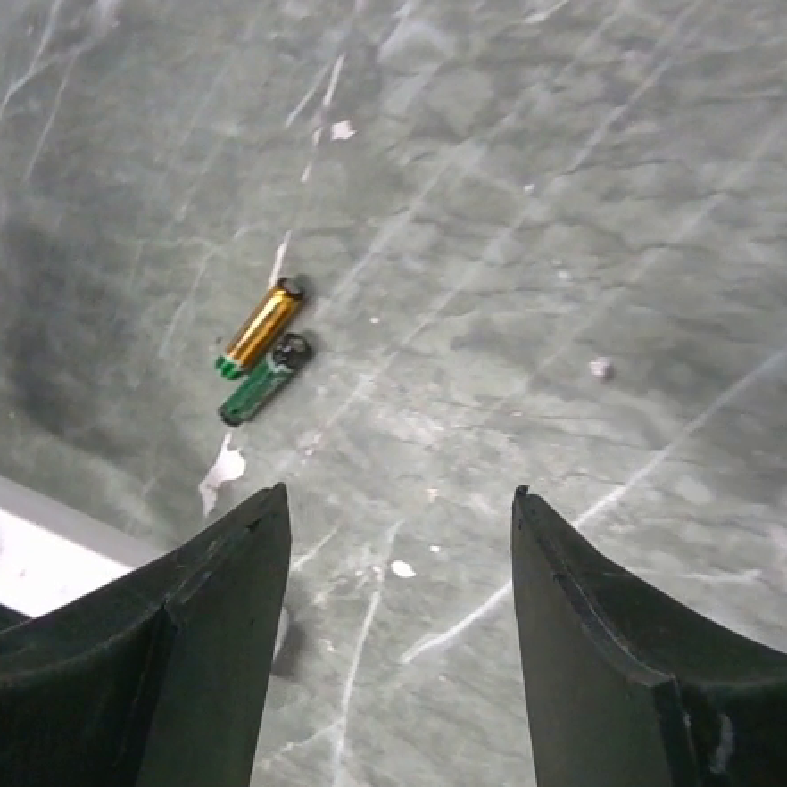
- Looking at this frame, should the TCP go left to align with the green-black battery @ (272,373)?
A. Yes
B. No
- A
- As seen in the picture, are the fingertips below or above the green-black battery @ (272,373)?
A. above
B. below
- B
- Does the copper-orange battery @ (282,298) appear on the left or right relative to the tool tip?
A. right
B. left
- B
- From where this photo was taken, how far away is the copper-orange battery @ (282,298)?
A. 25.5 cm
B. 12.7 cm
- A
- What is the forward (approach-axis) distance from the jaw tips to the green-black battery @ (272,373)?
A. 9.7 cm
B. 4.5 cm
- A
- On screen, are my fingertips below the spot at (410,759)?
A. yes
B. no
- B
